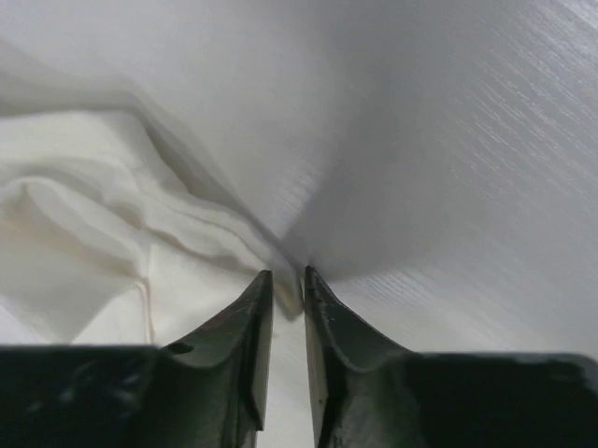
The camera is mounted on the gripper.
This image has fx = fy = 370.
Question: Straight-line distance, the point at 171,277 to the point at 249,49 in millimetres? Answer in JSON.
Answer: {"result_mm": 98}

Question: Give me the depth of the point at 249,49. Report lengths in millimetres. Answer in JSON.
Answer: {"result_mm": 110}

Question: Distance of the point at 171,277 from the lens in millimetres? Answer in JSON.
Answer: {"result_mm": 158}

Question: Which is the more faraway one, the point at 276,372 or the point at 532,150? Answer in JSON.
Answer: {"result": "point at 276,372"}

